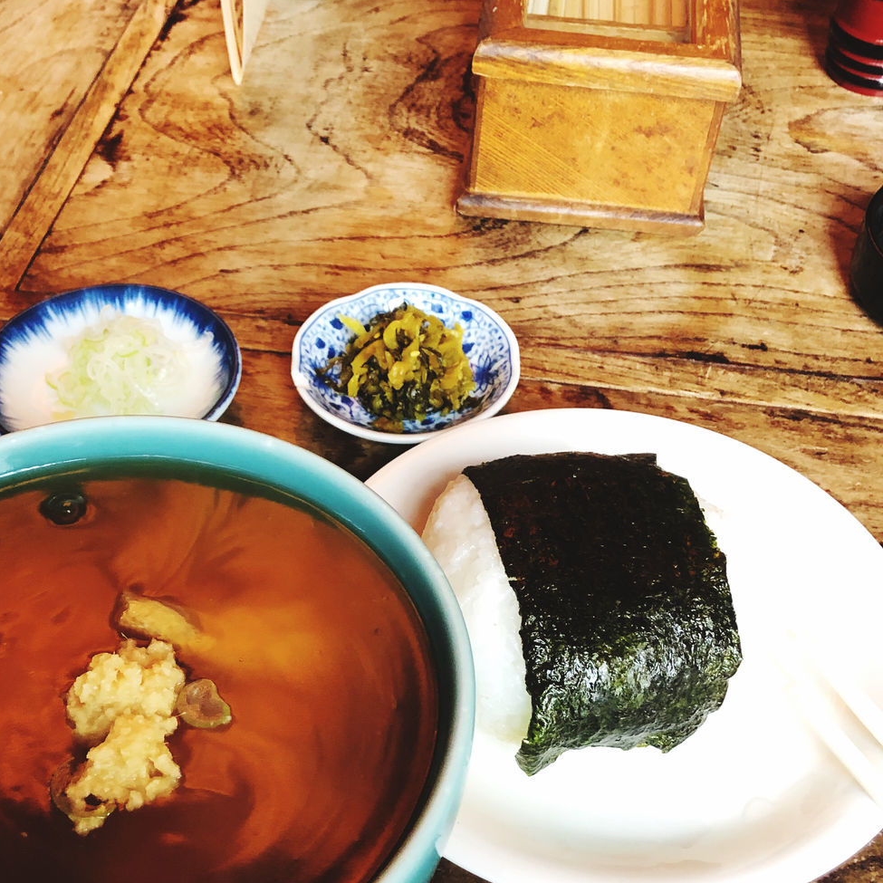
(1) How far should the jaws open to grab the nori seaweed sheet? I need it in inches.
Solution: 2.4 inches
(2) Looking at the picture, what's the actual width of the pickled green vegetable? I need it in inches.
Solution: 2.0 inches
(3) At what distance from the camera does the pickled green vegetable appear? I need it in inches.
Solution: 19.7 inches
